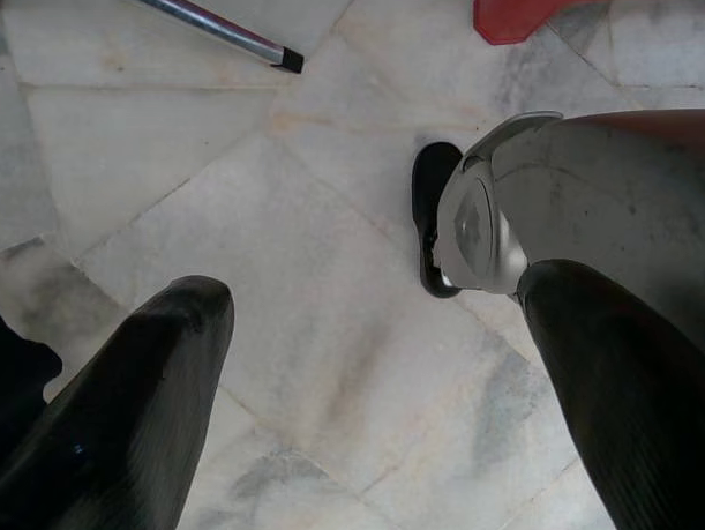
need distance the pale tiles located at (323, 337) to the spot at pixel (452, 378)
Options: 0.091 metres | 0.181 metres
0.181 metres
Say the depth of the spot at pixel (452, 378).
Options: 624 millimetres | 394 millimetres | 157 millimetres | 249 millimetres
624 millimetres
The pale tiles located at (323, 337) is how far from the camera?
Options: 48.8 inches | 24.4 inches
24.4 inches
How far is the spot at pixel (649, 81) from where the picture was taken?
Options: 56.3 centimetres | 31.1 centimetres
56.3 centimetres
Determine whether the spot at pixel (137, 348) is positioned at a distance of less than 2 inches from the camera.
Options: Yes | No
No
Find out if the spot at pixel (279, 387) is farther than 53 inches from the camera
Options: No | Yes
No
